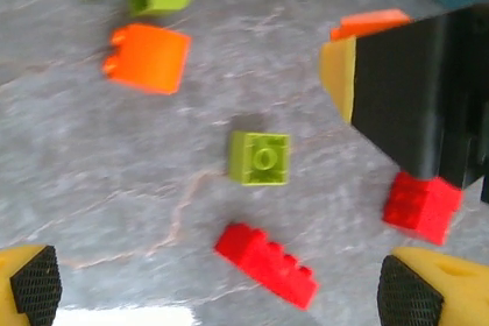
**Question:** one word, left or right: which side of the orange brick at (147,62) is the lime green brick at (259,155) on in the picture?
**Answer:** Right.

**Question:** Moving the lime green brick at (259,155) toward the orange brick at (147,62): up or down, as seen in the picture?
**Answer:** Up.

